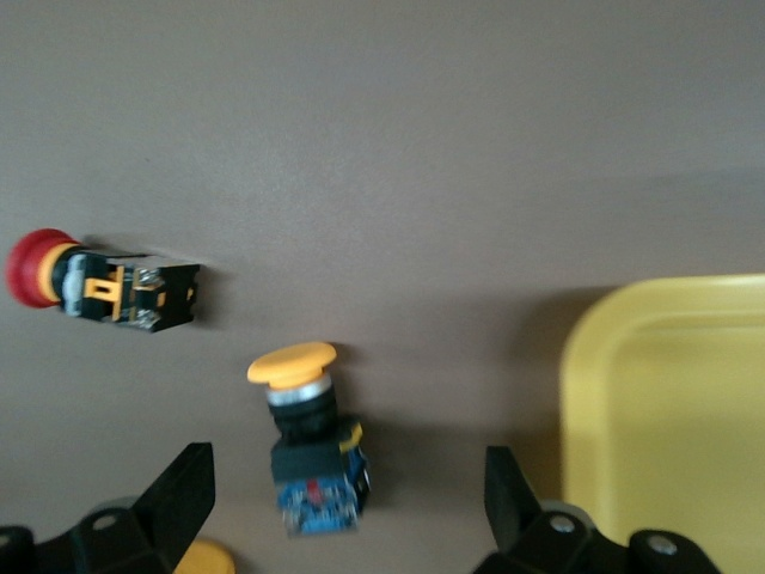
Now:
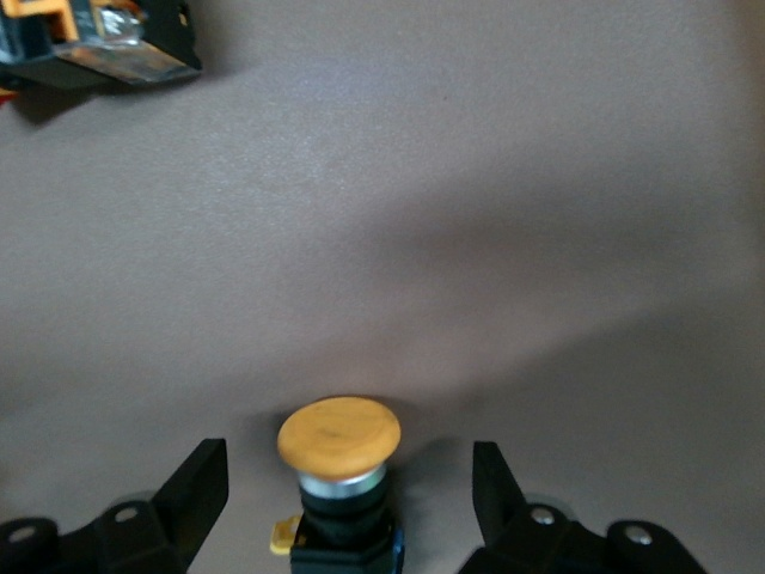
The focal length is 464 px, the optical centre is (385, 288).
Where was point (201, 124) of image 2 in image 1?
[182, 346]
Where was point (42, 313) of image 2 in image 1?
[44, 411]
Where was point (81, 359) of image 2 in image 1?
[58, 449]
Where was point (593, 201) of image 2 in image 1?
[399, 488]
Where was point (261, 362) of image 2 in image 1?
hidden
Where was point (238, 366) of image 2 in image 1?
hidden
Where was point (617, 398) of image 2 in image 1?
out of view
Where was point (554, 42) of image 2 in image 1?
[401, 389]
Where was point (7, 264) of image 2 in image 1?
[35, 374]
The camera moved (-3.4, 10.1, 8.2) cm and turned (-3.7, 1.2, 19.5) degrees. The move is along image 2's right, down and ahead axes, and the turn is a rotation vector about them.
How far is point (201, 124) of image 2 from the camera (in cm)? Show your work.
Same point in image 1: (182, 346)
Lens distortion: small
Corrected for the turn = (182, 346) rotated by (3.7, -1.2, -19.5) degrees = (199, 382)
Parallax in y = 382 - 124 = 258 px
Pixels from centre = 382 - 288 = 94 px
Depth = (focal length * move down - pixels from centre * move ahead) / parallax = (464 * 10.1 - 94 * 8.2) / 258 = (4686.4 - 770.8) / 258 = 3915.6 / 258 = 15.2 cm
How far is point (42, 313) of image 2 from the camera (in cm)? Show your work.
Same point in image 1: (44, 411)
Lens distortion: small
Corrected for the turn = (44, 411) rotated by (3.7, -1.2, -19.5) degrees = (92, 488)
Parallax in y = 488 - 313 = 175 px
Pixels from centre = 488 - 288 = 200 px
Depth = (focal length * move down - pixels from centre * move ahead) / parallax = (464 * 10.1 - 200 * 8.2) / 175 = (4686.4 - 1640) / 175 = 3046.4 / 175 = 17.4 cm
